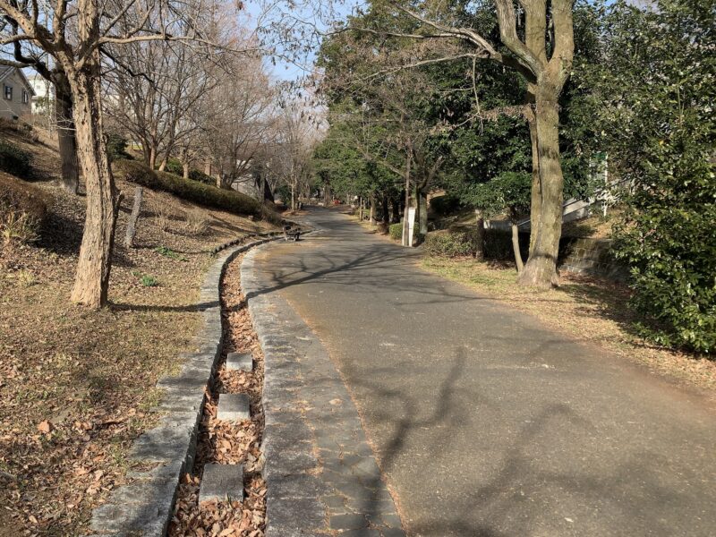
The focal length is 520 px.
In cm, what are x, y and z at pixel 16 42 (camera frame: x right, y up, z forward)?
(-535, 354, 820)

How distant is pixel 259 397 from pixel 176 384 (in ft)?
2.48

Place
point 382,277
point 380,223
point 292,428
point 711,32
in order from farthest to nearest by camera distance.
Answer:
point 380,223 > point 382,277 > point 711,32 > point 292,428

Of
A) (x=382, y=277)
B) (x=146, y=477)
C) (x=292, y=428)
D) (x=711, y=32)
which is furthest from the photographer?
(x=382, y=277)

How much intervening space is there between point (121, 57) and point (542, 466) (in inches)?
630

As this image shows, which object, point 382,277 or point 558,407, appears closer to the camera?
point 558,407

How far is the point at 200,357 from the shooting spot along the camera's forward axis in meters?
5.23

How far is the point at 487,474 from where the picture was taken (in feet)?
10.5

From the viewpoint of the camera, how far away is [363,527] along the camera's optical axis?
2662mm

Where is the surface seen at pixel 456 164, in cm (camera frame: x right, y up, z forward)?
(284, 302, 1514)

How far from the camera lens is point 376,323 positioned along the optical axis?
7.25m

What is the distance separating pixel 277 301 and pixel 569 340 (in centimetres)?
450

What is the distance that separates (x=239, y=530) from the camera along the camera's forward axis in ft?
9.14

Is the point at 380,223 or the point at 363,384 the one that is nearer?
the point at 363,384

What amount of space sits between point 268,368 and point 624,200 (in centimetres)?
442

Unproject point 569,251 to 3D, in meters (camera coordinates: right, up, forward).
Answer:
(5.71, 0.45, 14.11)

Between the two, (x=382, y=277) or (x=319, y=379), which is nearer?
(x=319, y=379)

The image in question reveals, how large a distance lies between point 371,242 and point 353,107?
6.32 meters

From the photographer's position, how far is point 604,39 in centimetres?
945

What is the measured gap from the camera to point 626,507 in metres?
2.87

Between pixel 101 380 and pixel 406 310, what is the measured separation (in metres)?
4.92

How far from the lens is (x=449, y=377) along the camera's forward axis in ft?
16.3

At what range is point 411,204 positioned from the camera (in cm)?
2877
